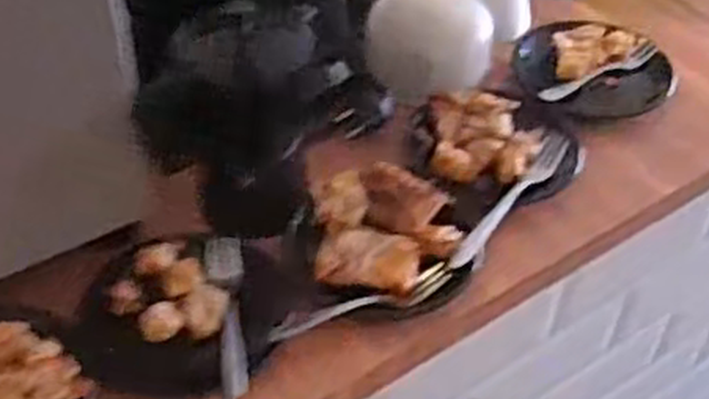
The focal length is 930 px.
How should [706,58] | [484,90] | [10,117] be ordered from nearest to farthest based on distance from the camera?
[10,117]
[484,90]
[706,58]

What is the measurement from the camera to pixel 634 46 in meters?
0.869

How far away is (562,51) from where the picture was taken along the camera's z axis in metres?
0.851

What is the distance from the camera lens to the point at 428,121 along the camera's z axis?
787mm

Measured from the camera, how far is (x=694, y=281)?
3.140 feet

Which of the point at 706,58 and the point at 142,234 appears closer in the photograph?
the point at 142,234

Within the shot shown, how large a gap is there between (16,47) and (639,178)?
1.592 feet

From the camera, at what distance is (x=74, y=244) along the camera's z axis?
2.270 feet

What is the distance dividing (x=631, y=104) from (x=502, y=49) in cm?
12.8

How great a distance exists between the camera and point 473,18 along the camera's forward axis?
2.674ft

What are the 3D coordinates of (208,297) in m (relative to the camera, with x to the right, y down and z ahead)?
(-0.102, 0.068, 0.647)

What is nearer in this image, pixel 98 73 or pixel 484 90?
pixel 98 73

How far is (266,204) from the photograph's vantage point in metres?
0.700

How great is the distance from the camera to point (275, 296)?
27.03 inches

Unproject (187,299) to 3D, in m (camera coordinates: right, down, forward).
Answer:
(-0.116, 0.070, 0.647)

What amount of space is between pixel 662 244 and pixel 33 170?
53.5 cm

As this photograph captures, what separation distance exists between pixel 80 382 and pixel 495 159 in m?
0.360

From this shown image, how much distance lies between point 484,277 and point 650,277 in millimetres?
260

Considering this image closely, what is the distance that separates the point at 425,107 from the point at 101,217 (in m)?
0.287

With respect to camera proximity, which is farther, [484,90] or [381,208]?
[484,90]

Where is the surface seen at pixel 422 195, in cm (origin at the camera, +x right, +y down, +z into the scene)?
(5.1, -0.3, 70.2)

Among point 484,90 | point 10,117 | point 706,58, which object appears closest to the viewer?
point 10,117

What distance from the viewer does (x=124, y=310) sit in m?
0.647
